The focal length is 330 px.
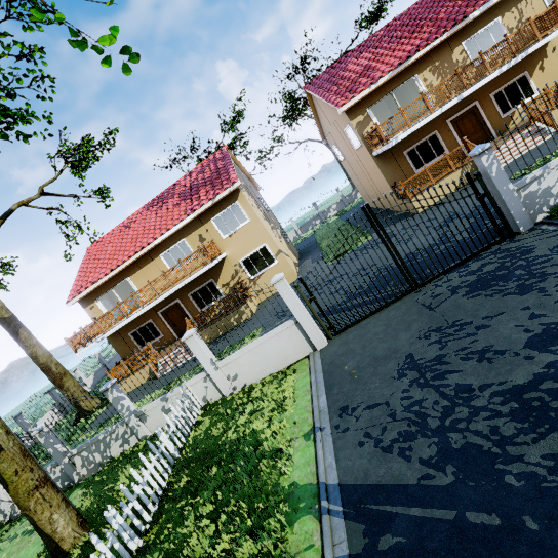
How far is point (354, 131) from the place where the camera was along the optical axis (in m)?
18.3

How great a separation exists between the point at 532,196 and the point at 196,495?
10.9 metres

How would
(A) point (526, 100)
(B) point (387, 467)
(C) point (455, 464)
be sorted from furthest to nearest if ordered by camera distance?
1. (A) point (526, 100)
2. (B) point (387, 467)
3. (C) point (455, 464)

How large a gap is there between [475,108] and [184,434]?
20.4 meters

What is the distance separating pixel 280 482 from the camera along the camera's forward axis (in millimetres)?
6219

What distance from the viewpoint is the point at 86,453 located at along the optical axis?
11471mm

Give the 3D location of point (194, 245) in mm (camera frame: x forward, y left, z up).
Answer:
(19867, 5233, 2088)

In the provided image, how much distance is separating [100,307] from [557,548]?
22.9 m

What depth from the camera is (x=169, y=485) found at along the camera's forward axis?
7.69m

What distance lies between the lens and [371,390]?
6.87 metres

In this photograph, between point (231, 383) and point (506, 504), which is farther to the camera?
point (231, 383)

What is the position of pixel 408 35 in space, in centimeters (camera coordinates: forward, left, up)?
(1768, -710, 1343)

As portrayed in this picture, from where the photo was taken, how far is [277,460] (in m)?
6.81

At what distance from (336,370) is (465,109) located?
656 inches

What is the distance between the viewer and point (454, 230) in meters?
11.9

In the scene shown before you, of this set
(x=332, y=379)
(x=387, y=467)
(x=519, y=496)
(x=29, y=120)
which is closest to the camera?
(x=519, y=496)

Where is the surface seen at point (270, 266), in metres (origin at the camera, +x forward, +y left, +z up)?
(19.91, 0.58, 0.83)

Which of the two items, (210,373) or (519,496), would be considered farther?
(210,373)

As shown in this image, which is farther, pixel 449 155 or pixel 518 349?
pixel 449 155

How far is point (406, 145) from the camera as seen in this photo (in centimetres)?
1788

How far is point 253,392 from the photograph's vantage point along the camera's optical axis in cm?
987

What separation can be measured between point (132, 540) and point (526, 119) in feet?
75.6

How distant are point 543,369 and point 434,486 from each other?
2351mm
